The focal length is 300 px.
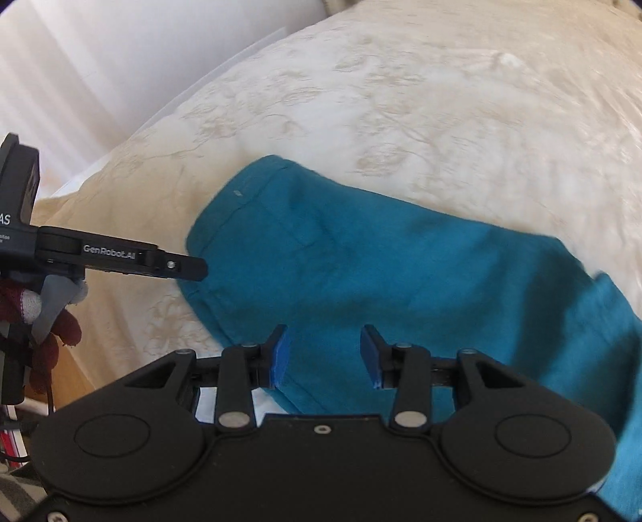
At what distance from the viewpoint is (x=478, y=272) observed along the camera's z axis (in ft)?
0.68

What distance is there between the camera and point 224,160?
0.35 meters

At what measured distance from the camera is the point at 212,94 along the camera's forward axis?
17.42 inches

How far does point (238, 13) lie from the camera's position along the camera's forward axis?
0.95m

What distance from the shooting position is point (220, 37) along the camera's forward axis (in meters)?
0.97

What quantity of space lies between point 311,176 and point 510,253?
18.6cm

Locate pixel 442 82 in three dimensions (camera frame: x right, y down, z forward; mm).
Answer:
(166, -258, 351)

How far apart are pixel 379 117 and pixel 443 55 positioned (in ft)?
0.71

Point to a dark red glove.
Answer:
(52, 341)

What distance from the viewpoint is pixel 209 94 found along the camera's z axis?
1.464 feet

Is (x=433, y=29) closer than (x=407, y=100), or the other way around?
(x=407, y=100)

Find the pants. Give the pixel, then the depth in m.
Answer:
(381,273), 0.226 m

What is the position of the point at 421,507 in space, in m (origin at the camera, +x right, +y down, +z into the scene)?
(0.015, 0.039, 0.034)

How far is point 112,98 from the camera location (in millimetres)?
794

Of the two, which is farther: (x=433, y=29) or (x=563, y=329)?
(x=433, y=29)

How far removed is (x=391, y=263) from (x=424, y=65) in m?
0.36

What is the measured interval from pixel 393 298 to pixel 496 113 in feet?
0.93

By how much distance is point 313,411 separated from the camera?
0.643ft

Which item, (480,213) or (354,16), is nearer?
(480,213)
